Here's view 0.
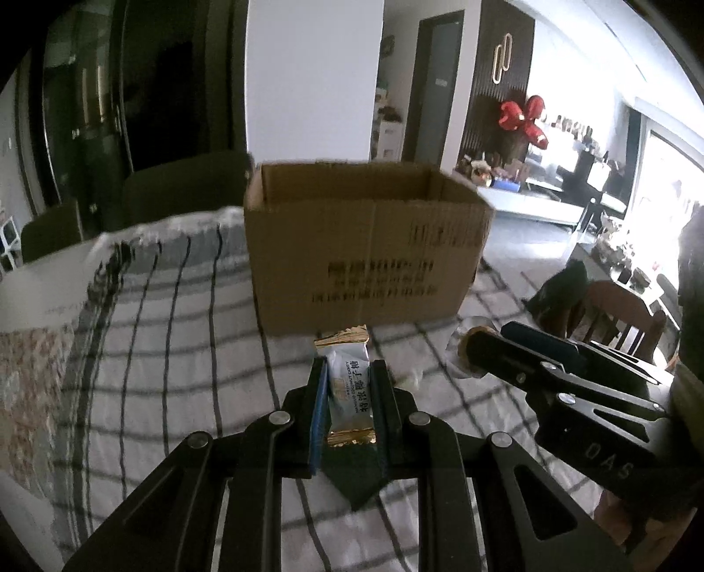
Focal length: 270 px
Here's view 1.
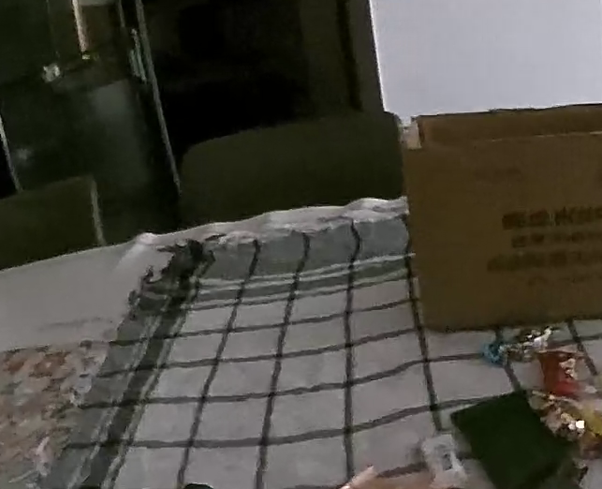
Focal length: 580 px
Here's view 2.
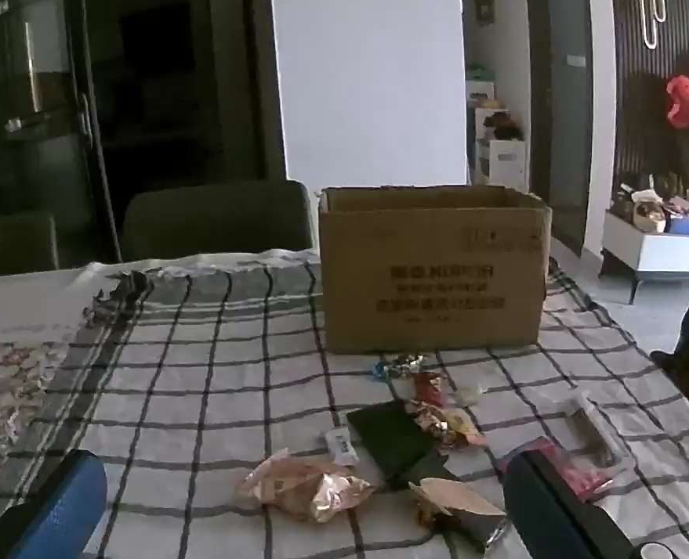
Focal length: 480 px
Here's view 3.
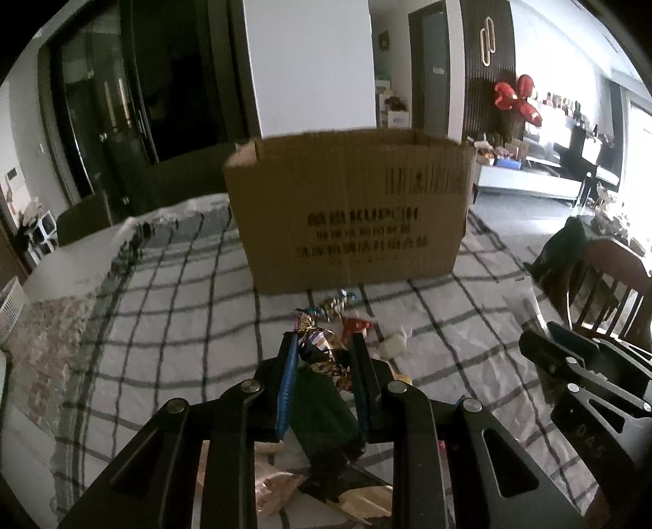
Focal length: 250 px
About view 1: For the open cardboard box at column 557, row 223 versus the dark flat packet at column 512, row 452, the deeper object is the open cardboard box.
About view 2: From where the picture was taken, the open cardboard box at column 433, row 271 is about 45.8 cm away.
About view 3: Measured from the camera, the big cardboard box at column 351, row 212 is 21.2 cm away.
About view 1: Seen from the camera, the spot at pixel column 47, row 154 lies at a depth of 186.4 cm.
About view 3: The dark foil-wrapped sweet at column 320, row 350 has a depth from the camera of 11.4 cm.
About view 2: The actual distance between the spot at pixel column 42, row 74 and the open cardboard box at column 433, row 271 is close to 171.3 cm.
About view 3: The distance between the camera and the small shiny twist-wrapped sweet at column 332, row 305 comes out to 24.6 cm.
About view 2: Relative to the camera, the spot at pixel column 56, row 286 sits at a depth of 73.5 cm.
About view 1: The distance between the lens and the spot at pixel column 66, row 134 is 181.9 cm.
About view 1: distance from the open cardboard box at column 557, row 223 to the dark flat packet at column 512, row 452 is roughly 17.0 cm
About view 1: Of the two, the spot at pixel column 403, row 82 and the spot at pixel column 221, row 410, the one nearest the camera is the spot at pixel column 221, row 410.
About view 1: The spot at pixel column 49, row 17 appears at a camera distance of 166.5 cm.
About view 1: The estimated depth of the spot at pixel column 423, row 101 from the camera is 144.2 cm.
